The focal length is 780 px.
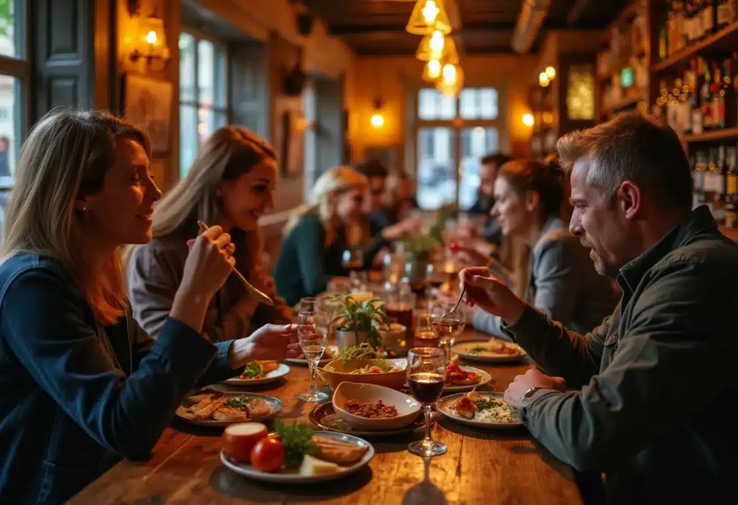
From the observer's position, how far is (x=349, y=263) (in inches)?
196

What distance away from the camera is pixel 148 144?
188cm

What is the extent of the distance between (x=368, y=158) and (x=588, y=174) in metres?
10.9

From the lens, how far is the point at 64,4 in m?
4.20

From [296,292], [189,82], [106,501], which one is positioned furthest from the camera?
[189,82]

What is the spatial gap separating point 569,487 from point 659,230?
21.8 inches

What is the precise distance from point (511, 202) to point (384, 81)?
372 inches

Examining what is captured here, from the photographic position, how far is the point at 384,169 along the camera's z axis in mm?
7508

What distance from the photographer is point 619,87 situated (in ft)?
24.4

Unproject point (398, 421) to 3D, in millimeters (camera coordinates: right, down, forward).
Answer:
(65, 369, 1692)

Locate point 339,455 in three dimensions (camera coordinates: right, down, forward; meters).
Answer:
(-0.06, 0.39, 1.48)

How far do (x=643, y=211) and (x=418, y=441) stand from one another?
682mm

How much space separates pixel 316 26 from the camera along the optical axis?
973cm

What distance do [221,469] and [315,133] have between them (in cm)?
981

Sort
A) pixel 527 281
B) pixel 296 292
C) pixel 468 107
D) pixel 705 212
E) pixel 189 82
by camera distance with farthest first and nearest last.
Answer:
pixel 468 107
pixel 189 82
pixel 296 292
pixel 527 281
pixel 705 212

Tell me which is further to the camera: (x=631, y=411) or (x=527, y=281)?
(x=527, y=281)

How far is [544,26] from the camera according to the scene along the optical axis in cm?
981

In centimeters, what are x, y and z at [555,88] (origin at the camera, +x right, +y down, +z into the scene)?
(217, -190, 901)

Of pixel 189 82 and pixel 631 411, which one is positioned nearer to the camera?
pixel 631 411

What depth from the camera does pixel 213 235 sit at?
67.1 inches

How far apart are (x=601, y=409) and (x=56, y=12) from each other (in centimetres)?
387

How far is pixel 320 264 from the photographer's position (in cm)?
464

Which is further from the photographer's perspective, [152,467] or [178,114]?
[178,114]
